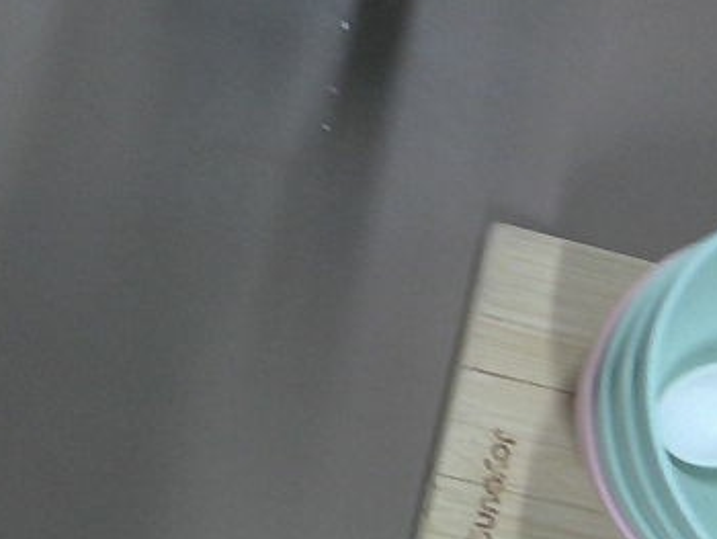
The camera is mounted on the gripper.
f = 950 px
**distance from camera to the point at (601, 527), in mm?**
Approx. 382 mm

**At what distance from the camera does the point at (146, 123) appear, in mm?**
Approx. 398 mm

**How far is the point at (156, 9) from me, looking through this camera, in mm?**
Approx. 408 mm

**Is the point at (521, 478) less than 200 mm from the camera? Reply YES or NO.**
NO

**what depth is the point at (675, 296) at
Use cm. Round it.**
Approx. 29 cm

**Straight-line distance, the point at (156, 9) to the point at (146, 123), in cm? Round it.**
Approx. 5 cm

